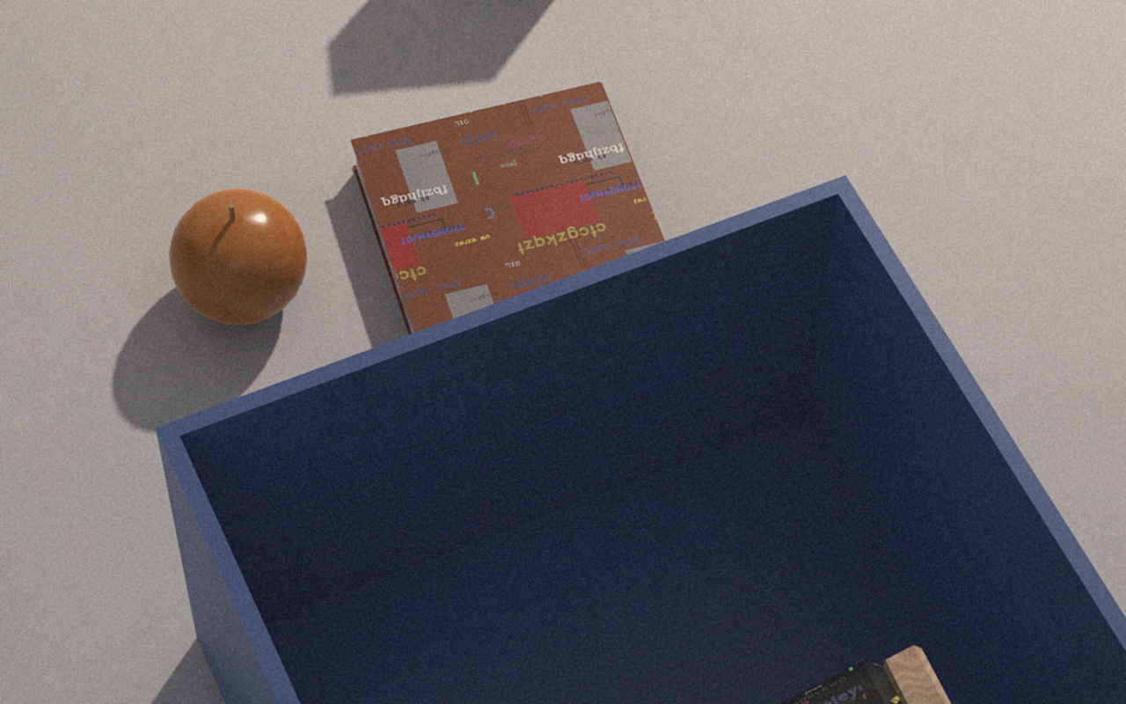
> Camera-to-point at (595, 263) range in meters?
1.38 m
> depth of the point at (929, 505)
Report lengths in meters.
1.24 m
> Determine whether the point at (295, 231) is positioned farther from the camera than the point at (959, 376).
Yes
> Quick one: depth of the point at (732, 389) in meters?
1.30 m
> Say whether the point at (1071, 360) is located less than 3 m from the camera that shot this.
Yes
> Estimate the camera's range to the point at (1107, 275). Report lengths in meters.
1.40 m
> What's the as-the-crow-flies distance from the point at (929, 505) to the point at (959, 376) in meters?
0.09 m
